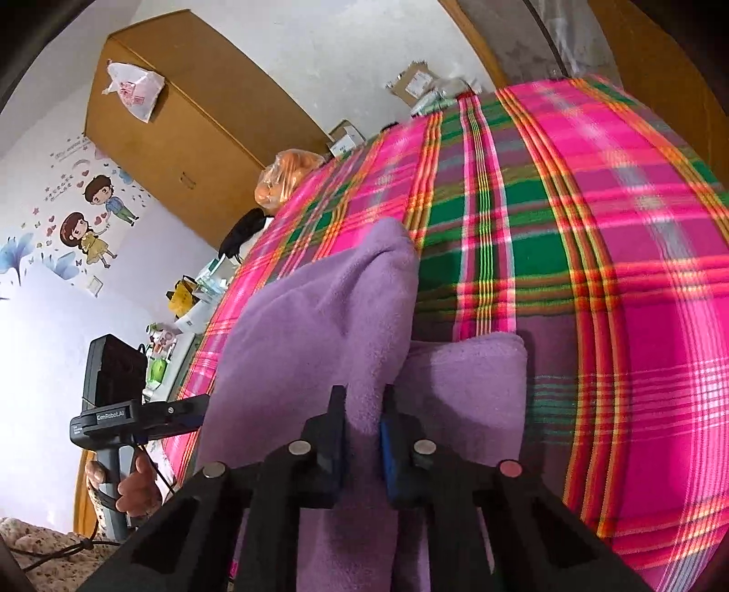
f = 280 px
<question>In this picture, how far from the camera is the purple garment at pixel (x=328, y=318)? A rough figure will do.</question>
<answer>17 cm</answer>
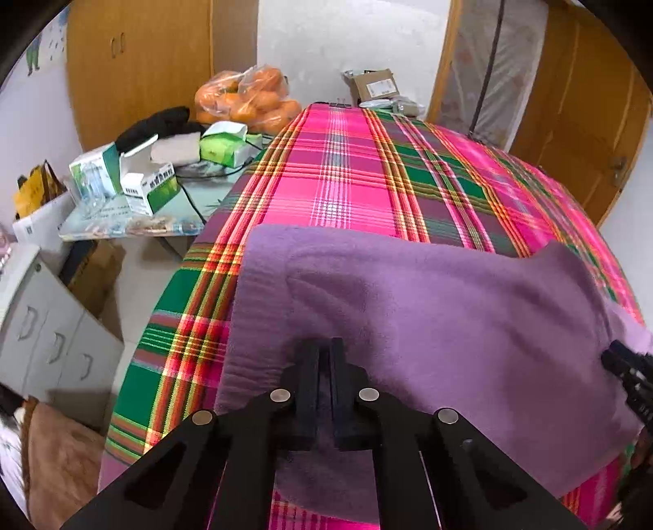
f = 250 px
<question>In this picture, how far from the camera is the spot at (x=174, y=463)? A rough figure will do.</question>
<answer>5 cm</answer>
